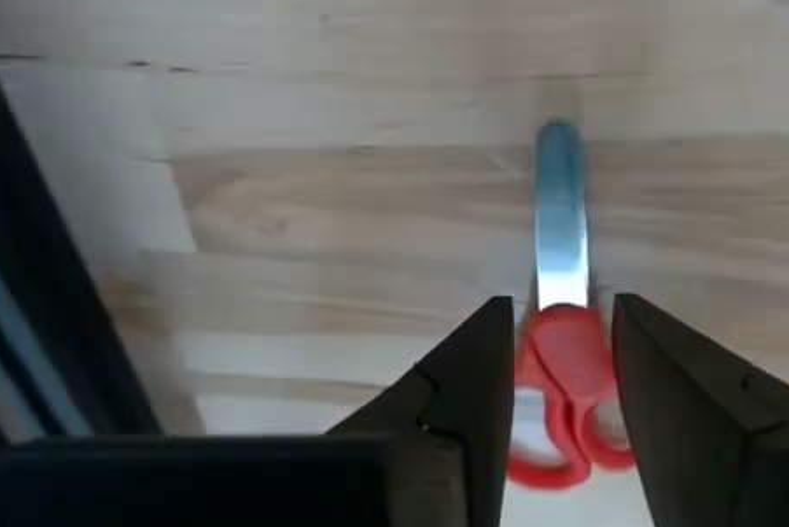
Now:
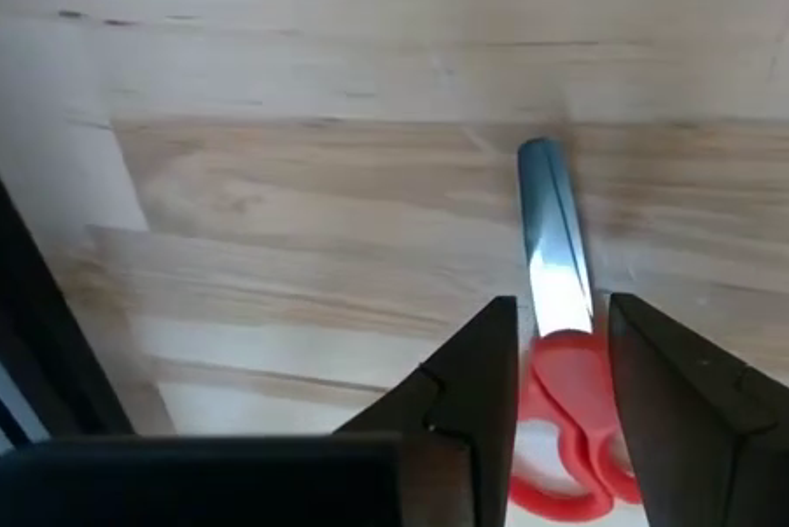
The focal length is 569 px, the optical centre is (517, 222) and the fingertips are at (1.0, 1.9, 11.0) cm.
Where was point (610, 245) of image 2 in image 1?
[613, 246]
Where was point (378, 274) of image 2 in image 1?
[401, 281]
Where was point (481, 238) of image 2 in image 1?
[498, 246]
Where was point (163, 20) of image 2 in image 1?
[220, 66]
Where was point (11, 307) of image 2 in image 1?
[68, 328]
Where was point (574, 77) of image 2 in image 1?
[583, 105]
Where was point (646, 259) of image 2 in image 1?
[644, 258]
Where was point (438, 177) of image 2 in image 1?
[461, 194]
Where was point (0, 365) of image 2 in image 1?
[62, 384]
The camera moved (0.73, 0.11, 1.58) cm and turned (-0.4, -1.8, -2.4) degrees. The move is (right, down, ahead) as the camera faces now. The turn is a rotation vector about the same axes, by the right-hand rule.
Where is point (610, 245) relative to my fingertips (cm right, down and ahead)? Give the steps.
Match in image 1: (613, 246)
Lens distortion: small
Corrected for the turn = (613, 246) rotated by (0.4, 1.8, 2.4) degrees = (630, 247)
Disparity in x = 630 - 610 = 20 px
Pixels from centre = 630 - 517 = 113 px
Depth = (focal length * move right - pixels from centre * move ahead) / disparity = (569 * 0.73 - 113 * 1.58) / 20 = (415.37 - 178.54) / 20 = 236.83 / 20 = 11.8 cm
Right of the camera = (x - centre x) * depth / focal length = (610 - 517) * 11.8 / 569 = 1.9 cm
Down from the camera = (y - centre y) * depth / focal length = (245 - 222) * 11.8 / 569 = 0.5 cm
From the fingertips = (right, down, depth) - fingertips = (1.9, 0.5, 11.8) - (1.0, 1.9, 11.0) = (0.9, -1.4, 0.8) cm
If I closed now, would that point be between the fingertips? maybe
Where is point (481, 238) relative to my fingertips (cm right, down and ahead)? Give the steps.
Match in image 1: (498, 246)
Lens distortion: small
Corrected for the turn = (498, 246) rotated by (0.4, 1.8, 2.4) degrees = (515, 242)
Disparity in x = 515 - 481 = 34 px
Pixels from centre = 515 - 517 = -2 px
Depth = (focal length * move right - pixels from centre * move ahead) / disparity = (569 * 0.73 - (-2) * 1.58) / 34 = (415.37 - (-3.16)) / 34 = 418.53 / 34 = 12.3 cm
Right of the camera = (x - centre x) * depth / focal length = (481 - 517) * 12.3 / 569 = -0.8 cm
Down from the camera = (y - centre y) * depth / focal length = (238 - 222) * 12.3 / 569 = 0.3 cm
From the fingertips = (right, down, depth) - fingertips = (-0.8, 0.3, 12.3) - (1.0, 1.9, 11.0) = (-1.8, -1.6, 1.3) cm
If I closed now, would that point be between the fingertips? no
